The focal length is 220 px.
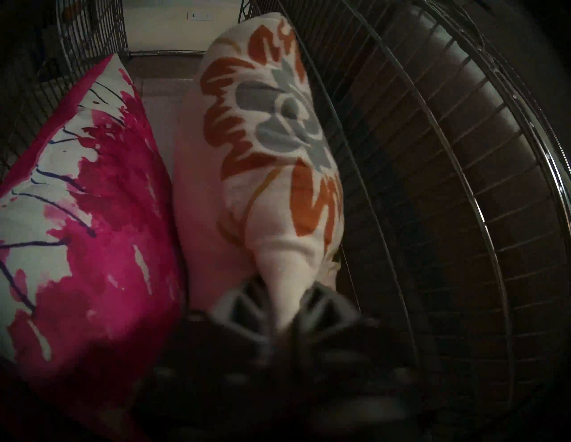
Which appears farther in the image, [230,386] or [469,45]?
[469,45]

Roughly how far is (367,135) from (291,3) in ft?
0.971

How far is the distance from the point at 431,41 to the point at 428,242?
0.519 ft

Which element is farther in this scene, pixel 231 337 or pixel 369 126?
pixel 369 126

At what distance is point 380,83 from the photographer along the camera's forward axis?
19.2 cm

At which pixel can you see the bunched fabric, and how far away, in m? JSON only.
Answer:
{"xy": [284, 293], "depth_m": 0.084}

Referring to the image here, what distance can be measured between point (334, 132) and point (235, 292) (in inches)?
9.63

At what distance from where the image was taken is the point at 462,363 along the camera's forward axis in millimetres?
137

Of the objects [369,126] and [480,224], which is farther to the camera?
[369,126]

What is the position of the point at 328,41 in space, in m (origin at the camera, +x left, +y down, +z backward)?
(-0.059, -0.225, -0.252)

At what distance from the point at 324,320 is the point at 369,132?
0.668 ft

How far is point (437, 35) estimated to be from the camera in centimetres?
12.1

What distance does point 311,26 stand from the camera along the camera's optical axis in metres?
0.274

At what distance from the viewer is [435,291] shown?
0.547 ft

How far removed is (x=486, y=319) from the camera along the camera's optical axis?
123mm

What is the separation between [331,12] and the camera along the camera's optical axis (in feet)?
0.758

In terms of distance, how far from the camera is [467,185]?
0.131 m

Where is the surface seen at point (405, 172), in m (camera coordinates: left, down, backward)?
(-0.109, -0.038, -0.185)

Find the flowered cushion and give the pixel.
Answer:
(278, 139)
